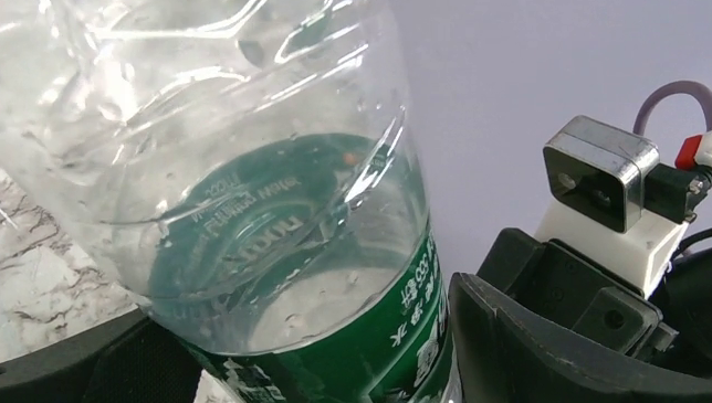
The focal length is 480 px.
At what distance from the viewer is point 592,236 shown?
0.728 ft

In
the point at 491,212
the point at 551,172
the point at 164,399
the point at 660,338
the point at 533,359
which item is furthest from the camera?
the point at 491,212

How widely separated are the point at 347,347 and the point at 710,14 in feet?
2.412

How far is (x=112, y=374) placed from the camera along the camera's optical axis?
8.4cm

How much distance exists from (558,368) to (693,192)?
0.527ft

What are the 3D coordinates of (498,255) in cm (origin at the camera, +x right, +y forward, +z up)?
(6.9, 23.3, -2.7)

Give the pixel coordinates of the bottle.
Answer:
(247, 118)

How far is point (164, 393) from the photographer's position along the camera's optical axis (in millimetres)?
106

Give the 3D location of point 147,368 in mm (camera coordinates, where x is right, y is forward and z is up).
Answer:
(-44, 98, -35)

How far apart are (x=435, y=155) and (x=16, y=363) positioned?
2.406ft

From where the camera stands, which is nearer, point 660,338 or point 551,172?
point 660,338

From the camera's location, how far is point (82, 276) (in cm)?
28.5

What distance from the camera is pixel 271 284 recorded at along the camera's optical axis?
0.090 m

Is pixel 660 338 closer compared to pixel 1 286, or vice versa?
pixel 660 338

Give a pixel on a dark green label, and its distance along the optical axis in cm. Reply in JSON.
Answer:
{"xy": [357, 361], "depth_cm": 9.1}

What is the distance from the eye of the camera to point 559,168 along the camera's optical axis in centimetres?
21.8

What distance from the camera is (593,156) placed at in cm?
20.2

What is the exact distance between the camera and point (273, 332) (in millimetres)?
86

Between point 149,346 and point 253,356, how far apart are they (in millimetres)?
27
